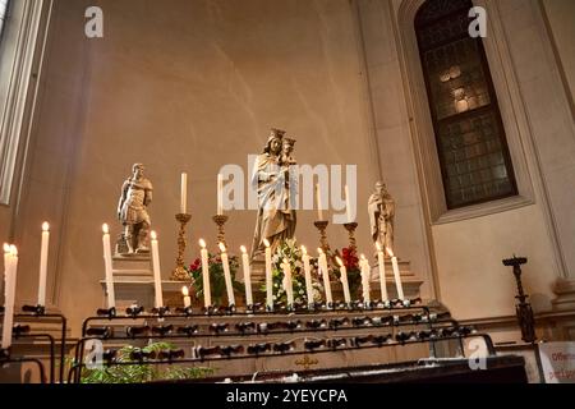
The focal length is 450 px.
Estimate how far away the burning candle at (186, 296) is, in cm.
267.0
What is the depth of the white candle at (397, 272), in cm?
334.7
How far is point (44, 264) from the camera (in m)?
2.088
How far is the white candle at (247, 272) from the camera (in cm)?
274.8
